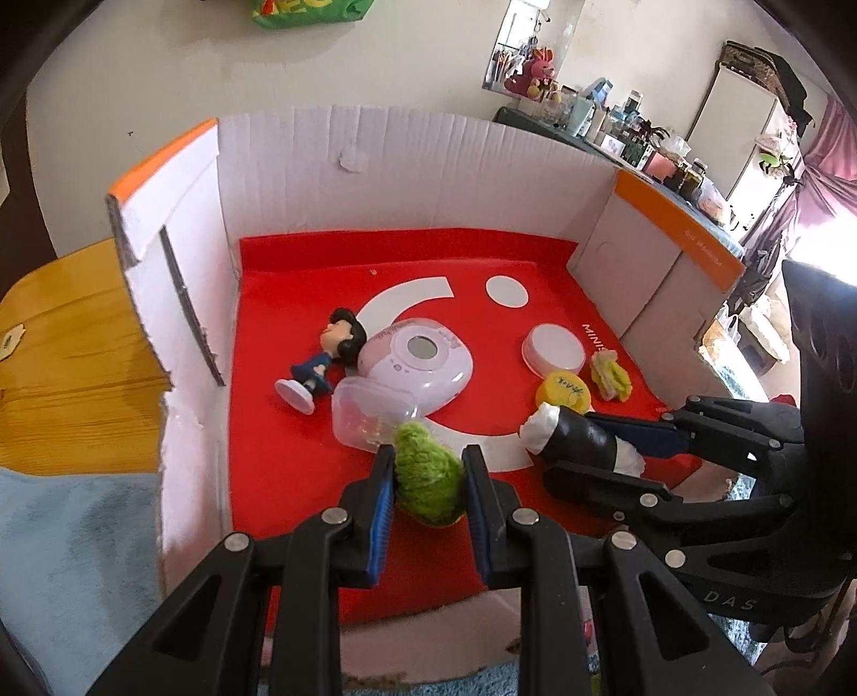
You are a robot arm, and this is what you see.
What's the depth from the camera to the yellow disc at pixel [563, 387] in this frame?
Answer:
6.5 in.
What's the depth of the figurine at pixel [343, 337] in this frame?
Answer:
5.9 in.
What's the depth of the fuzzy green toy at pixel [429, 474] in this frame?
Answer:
3.9 in.
